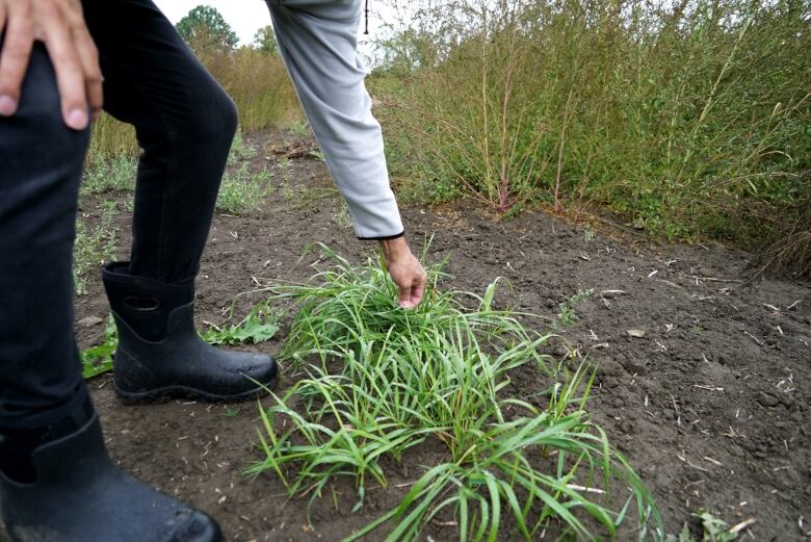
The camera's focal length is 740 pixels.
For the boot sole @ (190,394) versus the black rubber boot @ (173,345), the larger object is the black rubber boot.
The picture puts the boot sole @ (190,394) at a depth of 1.40 m.
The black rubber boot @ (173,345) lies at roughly 1.35 m from the camera.
